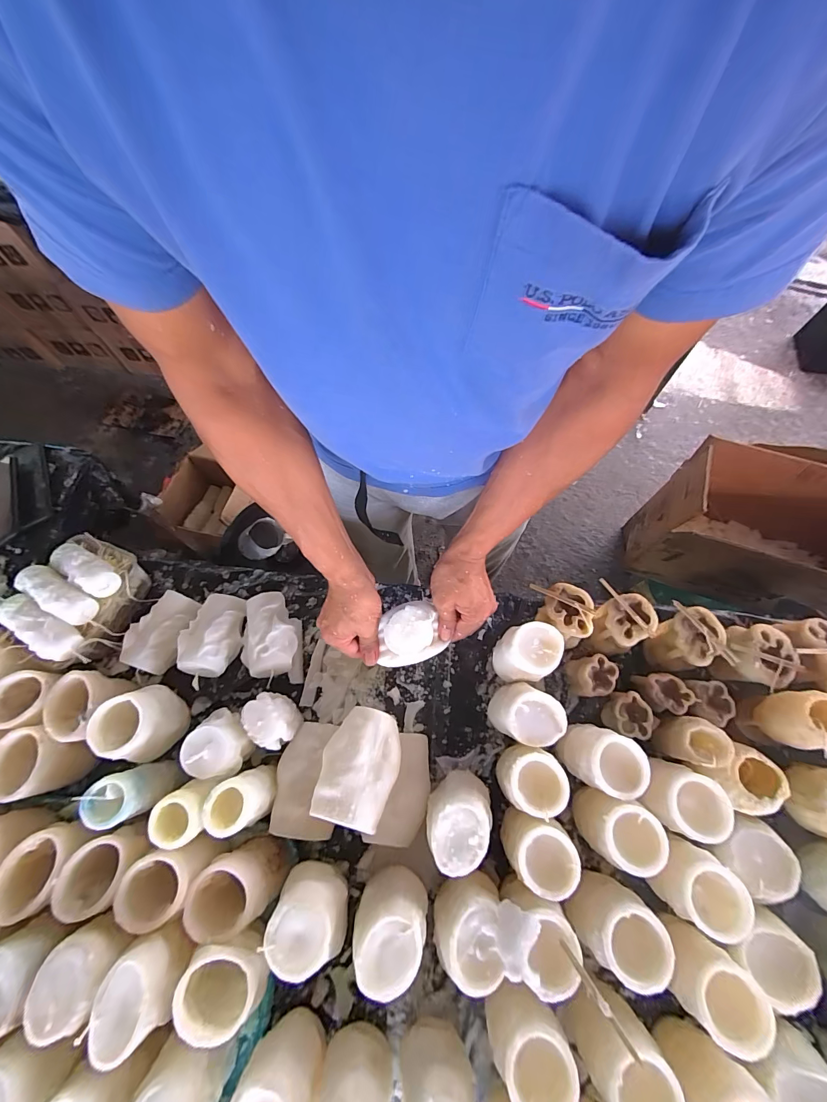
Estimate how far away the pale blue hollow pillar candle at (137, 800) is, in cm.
43.8
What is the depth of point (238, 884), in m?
0.382
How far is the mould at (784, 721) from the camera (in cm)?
44.8
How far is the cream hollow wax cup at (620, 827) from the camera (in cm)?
41.9
